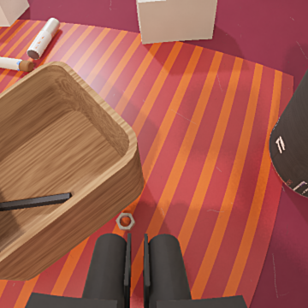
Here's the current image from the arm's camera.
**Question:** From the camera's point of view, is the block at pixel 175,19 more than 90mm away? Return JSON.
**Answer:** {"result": true}

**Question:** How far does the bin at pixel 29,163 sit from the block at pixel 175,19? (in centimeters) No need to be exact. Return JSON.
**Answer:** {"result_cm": 16}

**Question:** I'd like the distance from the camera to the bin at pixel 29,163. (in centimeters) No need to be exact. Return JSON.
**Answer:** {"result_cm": 17}

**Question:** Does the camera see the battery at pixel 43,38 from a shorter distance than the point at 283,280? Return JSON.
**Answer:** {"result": false}

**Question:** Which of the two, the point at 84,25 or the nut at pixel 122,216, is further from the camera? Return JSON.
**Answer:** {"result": "point at 84,25"}

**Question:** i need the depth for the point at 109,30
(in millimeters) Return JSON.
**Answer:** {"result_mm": 234}

